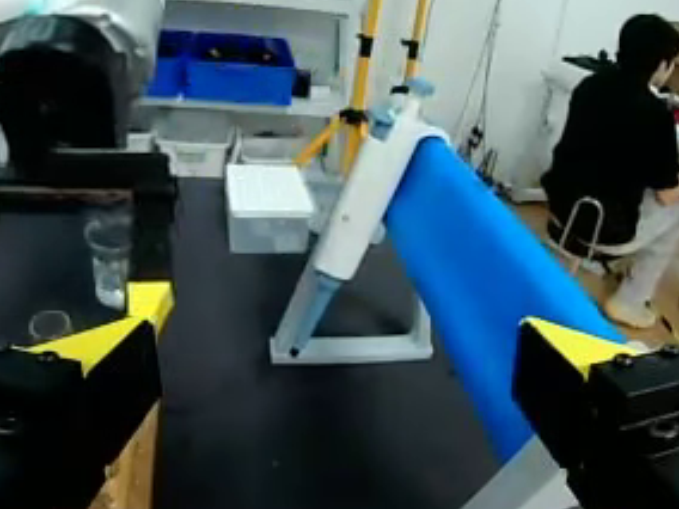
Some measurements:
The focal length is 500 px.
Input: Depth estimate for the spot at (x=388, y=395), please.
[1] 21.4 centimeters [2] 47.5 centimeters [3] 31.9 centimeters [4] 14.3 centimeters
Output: [2] 47.5 centimeters
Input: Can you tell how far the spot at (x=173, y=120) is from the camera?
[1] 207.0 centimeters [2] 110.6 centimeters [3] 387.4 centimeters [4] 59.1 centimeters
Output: [1] 207.0 centimeters
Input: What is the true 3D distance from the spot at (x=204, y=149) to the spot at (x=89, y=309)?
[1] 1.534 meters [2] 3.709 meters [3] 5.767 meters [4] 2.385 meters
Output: [1] 1.534 meters
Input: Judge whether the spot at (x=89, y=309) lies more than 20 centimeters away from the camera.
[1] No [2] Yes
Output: [2] Yes
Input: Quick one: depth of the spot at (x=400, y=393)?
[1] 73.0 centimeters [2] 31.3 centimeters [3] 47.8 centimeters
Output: [3] 47.8 centimeters
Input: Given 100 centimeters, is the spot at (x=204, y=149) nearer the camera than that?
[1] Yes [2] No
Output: [2] No
